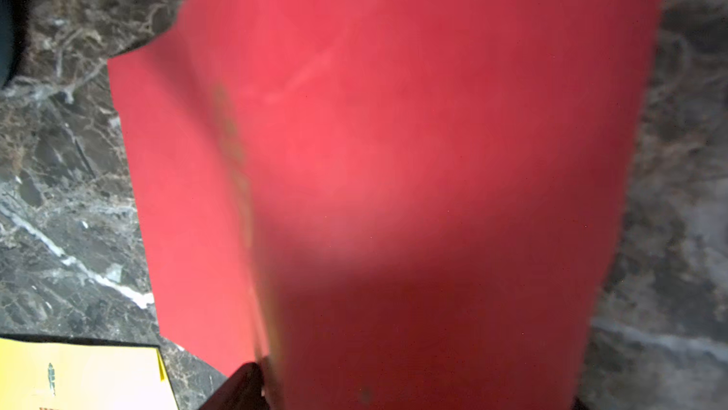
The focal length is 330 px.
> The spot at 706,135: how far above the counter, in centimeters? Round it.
approximately 0 centimetres
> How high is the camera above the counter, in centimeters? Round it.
approximately 9 centimetres
